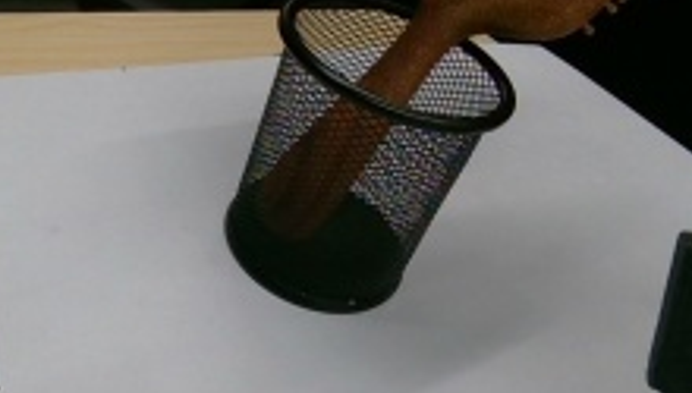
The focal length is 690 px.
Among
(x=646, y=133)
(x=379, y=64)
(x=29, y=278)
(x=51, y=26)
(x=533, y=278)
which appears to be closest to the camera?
(x=29, y=278)

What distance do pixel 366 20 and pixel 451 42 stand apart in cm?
4.2

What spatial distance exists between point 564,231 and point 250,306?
0.682 feet

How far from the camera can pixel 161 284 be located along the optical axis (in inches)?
10.19

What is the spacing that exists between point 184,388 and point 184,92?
193 millimetres

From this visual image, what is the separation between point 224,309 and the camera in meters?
0.261

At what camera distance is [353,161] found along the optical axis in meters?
0.238

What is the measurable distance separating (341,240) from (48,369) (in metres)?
0.114

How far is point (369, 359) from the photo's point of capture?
268 millimetres

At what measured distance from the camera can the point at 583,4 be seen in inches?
10.07

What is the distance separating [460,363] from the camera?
0.285m

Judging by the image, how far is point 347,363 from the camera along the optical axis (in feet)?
0.861

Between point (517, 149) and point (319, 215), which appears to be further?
point (517, 149)

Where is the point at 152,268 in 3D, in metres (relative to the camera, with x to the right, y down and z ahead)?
(-0.077, 0.029, 0.264)

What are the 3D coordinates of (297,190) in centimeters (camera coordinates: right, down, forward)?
(-1.9, -0.2, 25.3)

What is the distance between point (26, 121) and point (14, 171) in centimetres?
3.9

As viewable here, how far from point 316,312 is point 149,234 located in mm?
77

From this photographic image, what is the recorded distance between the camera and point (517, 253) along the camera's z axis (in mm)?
362

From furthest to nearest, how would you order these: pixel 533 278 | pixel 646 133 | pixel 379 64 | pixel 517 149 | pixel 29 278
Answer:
pixel 646 133, pixel 517 149, pixel 533 278, pixel 379 64, pixel 29 278

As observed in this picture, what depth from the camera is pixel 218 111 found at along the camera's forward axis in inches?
14.48

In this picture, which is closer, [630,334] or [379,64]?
[379,64]

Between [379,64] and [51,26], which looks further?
[51,26]

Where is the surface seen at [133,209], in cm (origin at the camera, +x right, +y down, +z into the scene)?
(-9.2, 0.6, 28.7)
